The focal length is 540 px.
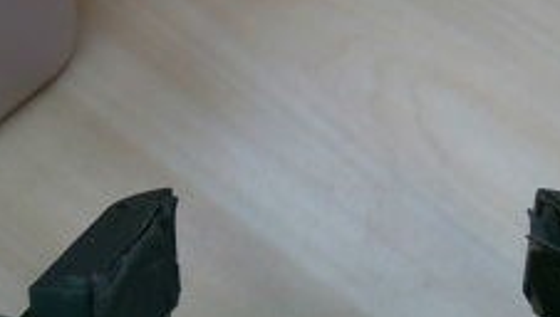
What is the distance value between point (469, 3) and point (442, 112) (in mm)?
47

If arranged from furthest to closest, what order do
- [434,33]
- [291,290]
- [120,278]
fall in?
1. [434,33]
2. [291,290]
3. [120,278]

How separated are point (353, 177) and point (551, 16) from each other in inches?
3.94

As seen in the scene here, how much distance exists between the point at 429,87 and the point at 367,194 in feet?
0.142

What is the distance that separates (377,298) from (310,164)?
1.63 inches

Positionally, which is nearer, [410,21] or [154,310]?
[154,310]

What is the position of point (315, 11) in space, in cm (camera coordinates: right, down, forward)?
(1.2, -4.8, 17.8)

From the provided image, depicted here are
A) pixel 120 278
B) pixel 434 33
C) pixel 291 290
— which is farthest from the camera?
pixel 434 33

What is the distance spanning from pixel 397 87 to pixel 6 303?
123mm

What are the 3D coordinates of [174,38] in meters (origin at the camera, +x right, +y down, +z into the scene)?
(-0.032, -0.036, 0.167)

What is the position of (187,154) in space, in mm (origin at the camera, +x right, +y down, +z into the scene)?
(-25, -1, 151)

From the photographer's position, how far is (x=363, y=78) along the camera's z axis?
0.552 feet

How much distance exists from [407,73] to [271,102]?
0.149ft

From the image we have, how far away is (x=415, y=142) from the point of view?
0.160m

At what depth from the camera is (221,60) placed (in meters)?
0.165

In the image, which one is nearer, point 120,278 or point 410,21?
point 120,278

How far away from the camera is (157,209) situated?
0.290ft

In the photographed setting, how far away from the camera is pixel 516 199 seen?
156 millimetres

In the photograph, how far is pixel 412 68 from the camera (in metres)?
0.172

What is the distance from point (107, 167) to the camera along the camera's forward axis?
147mm

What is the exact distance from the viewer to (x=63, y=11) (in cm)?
14.3

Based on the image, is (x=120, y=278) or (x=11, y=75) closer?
(x=120, y=278)

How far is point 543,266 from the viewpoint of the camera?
0.086m
